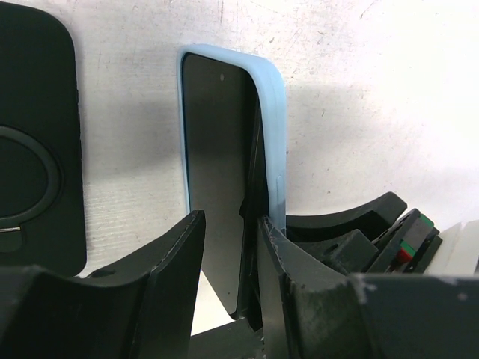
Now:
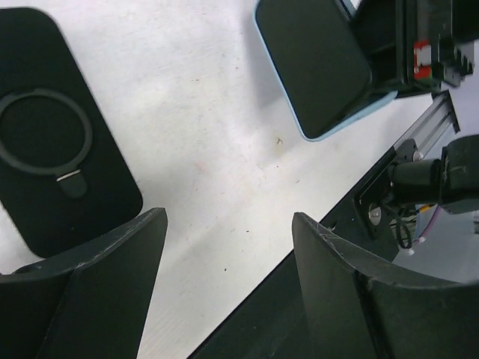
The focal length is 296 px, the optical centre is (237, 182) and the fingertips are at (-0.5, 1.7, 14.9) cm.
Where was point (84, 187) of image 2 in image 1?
[18, 244]
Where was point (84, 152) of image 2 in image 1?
[34, 211]
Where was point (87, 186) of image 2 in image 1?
[22, 244]
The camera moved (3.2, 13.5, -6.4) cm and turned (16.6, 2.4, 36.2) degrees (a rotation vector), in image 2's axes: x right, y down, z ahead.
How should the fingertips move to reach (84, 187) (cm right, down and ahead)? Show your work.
In image 1: (18, 244)
Lens distortion: small
Without the rotation = (18, 244) rotated by (-16.6, -2.4, -36.2) degrees = (82, 498)
Shift in y = 498 - 187 = 311 px
Pixels from centre = 498 - 182 = 316 px
Depth = (focal length × move down - pixels from centre × move ahead) / shift = (296 × 13.5 - 316 × (-6.4)) / 311 = (3996 - (-2022.4)) / 311 = 6018.4 / 311 = 19.4 cm
Right of the camera ≈ -10.2 cm
Down from the camera ≈ 0.3 cm
From the fingertips = (right, down, depth) - fingertips = (-10.2, 0.3, 19.4) - (-0.5, 1.7, 14.9) = (-9.7, -1.4, 4.5) cm
Between the fingers? no
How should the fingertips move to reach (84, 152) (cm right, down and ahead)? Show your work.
In image 1: (34, 211)
Lens distortion: small
Without the rotation = (34, 211) rotated by (-16.6, -2.4, -36.2) degrees = (81, 444)
Shift in y = 444 - 152 = 292 px
Pixels from centre = 444 - 182 = 262 px
Depth = (focal length × move down - pixels from centre × move ahead) / shift = (296 × 13.5 - 262 × (-6.4)) / 292 = (3996 - (-1676.8)) / 292 = 5672.8 / 292 = 19.4 cm
Right of the camera ≈ -10.2 cm
Down from the camera ≈ -2.0 cm
From the fingertips = (right, down, depth) - fingertips = (-10.2, -2.0, 19.4) - (-0.5, 1.7, 14.9) = (-9.7, -3.7, 4.5) cm
Between the fingers? no
